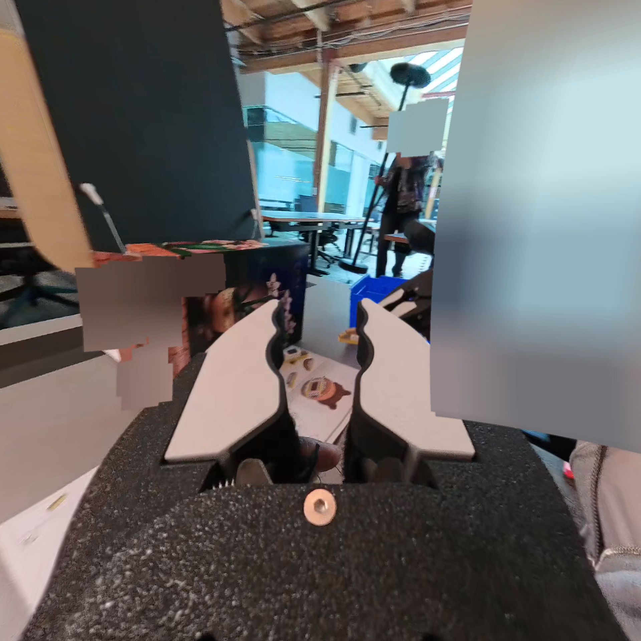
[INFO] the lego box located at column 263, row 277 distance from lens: 39 centimetres
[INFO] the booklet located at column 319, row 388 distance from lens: 40 centimetres
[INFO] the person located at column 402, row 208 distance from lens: 218 centimetres
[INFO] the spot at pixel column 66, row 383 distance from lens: 36 centimetres
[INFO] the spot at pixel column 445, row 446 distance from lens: 6 centimetres
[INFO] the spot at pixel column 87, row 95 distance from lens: 30 centimetres
